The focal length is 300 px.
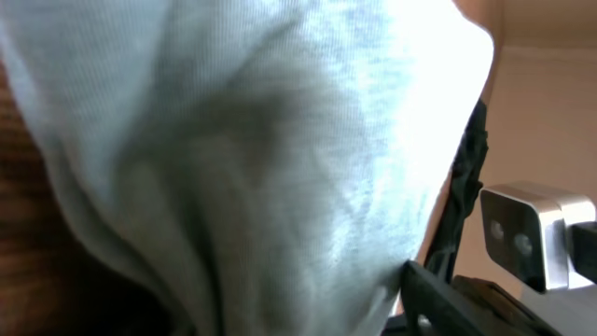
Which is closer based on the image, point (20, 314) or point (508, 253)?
point (20, 314)

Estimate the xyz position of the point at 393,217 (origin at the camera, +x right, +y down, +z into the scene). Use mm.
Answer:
(28, 14, 90)

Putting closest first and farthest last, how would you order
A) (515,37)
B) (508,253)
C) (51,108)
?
(51,108) → (508,253) → (515,37)

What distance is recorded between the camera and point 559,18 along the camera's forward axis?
23.58 inches

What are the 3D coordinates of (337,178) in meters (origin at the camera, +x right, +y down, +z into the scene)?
(0.010, 0.003, 0.077)

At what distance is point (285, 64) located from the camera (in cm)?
7.1

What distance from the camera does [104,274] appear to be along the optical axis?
0.244 feet

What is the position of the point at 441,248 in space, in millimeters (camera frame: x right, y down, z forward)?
(232, 131, 491)

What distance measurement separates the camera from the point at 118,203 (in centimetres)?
6.5

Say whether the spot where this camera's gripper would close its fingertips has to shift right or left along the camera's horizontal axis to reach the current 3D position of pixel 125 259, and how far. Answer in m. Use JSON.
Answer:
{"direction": "left", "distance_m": 0.039}

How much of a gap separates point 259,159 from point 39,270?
53 millimetres

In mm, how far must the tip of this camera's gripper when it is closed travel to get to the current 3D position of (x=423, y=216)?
45

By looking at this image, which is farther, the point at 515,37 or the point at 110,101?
the point at 515,37

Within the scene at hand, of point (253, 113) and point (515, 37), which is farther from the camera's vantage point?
point (515, 37)

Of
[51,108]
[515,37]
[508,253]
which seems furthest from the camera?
[515,37]

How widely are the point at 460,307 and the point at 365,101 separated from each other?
2.07 inches

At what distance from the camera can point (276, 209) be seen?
0.07 m

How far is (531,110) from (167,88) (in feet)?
2.93

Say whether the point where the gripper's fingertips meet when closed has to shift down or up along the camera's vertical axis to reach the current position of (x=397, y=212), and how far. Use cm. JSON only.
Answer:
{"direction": "up", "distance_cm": 2.1}

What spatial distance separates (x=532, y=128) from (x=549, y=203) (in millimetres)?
766

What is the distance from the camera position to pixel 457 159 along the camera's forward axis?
512 millimetres

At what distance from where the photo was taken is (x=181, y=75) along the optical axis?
0.07 m

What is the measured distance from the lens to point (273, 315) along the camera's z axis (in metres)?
0.08

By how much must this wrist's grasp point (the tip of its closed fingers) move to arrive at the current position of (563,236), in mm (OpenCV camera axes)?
(106, -7, 24)

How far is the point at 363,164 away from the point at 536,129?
0.85 metres

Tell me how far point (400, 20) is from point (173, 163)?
2.68 inches

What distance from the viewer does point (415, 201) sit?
0.307 feet
